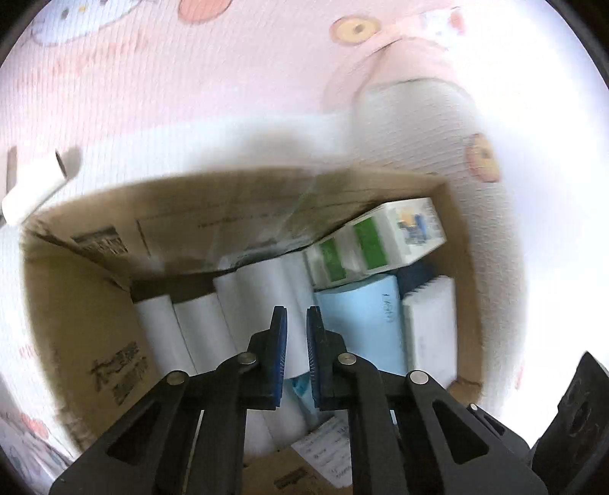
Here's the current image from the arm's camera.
Relative to the camera, the spot at 166,127 sits at a depth of 24.3 cm.
The estimated depth of the spot at 401,114 from the camera is 23.3 cm.
Between the spot at 415,269 and the spot at 167,361, the one that lies farther from the camera is the spot at 415,269.
Along the camera's viewing axis, the spot at 465,116 is 18.2 cm out.
The range from the camera to the spot at 238,323 is 20.8 cm.
The distance between the lens and the spot at 491,324 is 17.8 cm.
